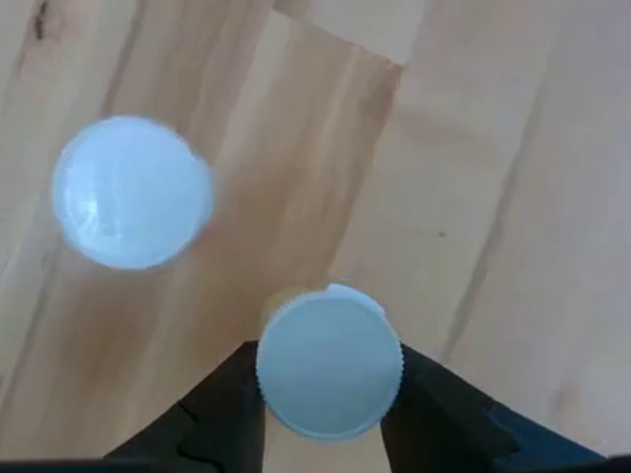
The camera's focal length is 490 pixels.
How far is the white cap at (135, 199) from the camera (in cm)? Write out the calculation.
Physical size ≈ 2.6 cm
Opposite edges: (74, 138), (183, 247)
Size in pixels = √((183 - 74)² + (247 - 138)²) = 154 px
Depth = focal length × physical size / size in pixels = 490 × 2.6 / 154 = 8.3 cm
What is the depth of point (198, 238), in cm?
14.7
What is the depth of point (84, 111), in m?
0.141
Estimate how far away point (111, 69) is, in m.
0.141
